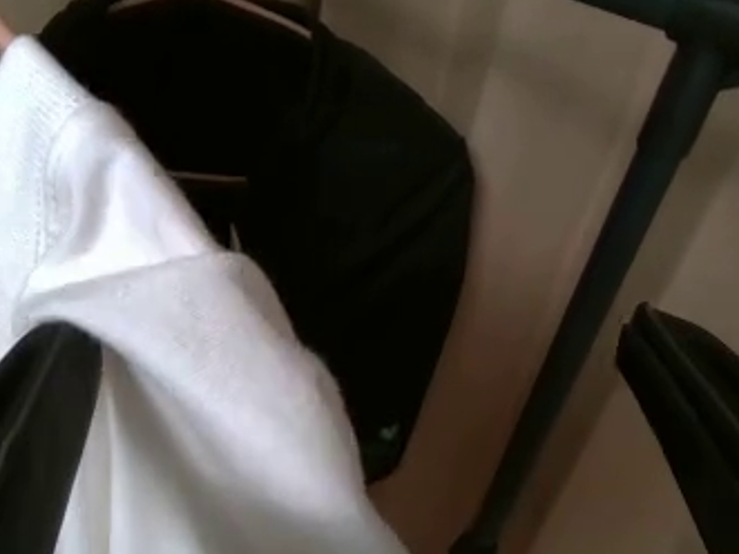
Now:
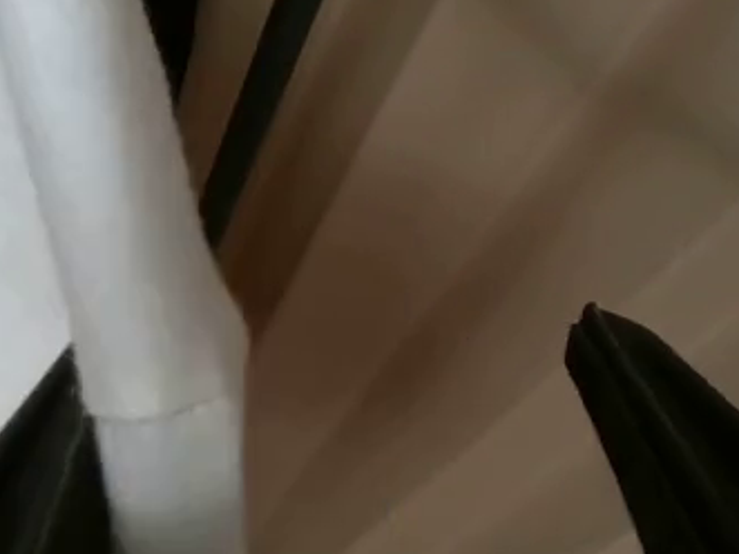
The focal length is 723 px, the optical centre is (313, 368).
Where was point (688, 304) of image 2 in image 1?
out of view
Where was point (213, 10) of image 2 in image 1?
[471, 232]
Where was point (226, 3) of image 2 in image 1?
[484, 226]
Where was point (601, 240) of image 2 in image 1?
out of view
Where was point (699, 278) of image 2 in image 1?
out of view
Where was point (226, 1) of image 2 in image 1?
[483, 224]
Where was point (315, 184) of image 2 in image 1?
[585, 376]
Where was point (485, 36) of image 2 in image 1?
out of view
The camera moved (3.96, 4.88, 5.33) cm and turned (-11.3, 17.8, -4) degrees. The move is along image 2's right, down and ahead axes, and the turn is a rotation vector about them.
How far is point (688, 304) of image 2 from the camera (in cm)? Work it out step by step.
Same point in image 1: out of view, so can't triangulate
Estimated depth ≈ 51.9 cm
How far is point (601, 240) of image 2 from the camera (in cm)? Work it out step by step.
Same point in image 1: out of view, so can't triangulate
Estimated depth ≈ 53.4 cm
